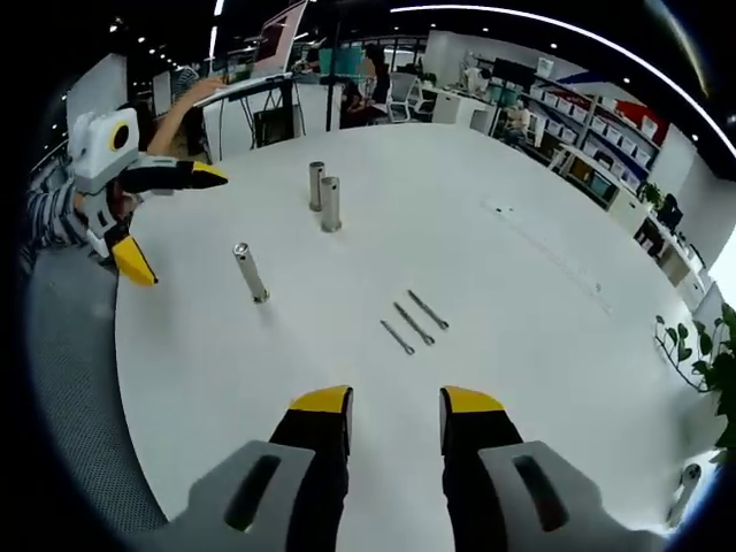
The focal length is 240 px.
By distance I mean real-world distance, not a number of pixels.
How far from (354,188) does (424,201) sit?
11.2 cm

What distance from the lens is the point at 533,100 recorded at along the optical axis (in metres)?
3.128

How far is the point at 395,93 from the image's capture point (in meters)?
1.962

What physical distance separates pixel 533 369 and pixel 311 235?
28.9 cm

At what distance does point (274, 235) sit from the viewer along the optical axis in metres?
0.273

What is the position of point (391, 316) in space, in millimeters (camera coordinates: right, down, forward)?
(8, 33, 222)

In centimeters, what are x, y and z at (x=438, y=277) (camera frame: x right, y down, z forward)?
(6.1, -0.4, 26.0)

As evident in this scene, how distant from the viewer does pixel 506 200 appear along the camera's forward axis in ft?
1.367

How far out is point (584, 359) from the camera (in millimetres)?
207

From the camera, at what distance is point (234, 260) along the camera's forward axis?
0.787 feet

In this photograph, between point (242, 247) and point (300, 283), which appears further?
point (300, 283)

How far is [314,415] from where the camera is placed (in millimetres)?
80

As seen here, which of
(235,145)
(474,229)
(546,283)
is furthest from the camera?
(235,145)

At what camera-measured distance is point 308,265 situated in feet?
0.818

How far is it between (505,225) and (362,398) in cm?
33.3

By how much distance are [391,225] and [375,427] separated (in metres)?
0.236

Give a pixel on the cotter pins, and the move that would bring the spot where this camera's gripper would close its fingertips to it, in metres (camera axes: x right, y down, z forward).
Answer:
(399, 338), offset (0.010, -0.012, 0.082)

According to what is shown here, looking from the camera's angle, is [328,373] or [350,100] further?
[350,100]
